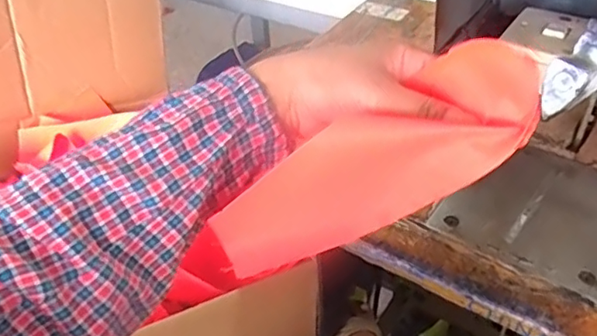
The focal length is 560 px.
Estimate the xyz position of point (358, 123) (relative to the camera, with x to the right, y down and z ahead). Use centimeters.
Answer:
(3.4, -2.5, 31.9)

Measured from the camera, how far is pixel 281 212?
0.329 m

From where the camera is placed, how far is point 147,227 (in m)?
0.312

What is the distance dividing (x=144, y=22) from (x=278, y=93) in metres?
0.451

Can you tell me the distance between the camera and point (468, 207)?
42.8cm

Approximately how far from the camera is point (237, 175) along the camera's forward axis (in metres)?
0.349

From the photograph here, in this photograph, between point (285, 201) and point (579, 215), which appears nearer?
point (285, 201)

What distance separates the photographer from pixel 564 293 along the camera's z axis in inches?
14.47

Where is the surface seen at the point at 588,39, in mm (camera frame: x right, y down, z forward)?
(172, -76, 332)

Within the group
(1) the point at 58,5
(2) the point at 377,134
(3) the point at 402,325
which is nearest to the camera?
(2) the point at 377,134

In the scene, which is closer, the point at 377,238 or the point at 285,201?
the point at 285,201

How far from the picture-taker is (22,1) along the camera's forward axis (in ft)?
2.067

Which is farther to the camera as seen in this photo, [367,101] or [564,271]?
[564,271]

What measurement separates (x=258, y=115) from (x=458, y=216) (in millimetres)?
181

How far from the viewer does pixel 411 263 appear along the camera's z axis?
15.63 inches

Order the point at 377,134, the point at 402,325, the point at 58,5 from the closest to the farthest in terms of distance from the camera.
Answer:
the point at 377,134
the point at 58,5
the point at 402,325

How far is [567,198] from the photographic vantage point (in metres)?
0.430

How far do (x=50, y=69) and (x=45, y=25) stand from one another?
0.057 metres

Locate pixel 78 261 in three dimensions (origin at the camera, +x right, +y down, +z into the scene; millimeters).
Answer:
(-112, 48, 286)

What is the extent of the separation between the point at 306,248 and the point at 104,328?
121 millimetres

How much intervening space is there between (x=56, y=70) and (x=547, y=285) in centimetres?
60.8

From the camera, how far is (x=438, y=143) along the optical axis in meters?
0.323

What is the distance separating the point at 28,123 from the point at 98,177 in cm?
43.9
